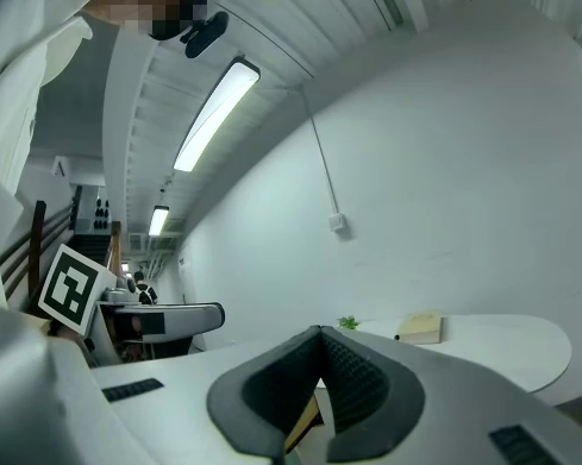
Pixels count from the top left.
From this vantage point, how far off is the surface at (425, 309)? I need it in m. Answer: approximately 0.671 meters
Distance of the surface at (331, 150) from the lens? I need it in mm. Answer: approximately 1135 millimeters
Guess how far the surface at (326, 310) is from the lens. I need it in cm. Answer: approximately 109.8 centimeters
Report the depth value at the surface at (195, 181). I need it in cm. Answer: approximately 272.2 centimeters
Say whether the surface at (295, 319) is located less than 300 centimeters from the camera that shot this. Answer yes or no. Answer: yes
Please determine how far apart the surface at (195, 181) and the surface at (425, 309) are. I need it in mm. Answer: approximately 3203 millimeters
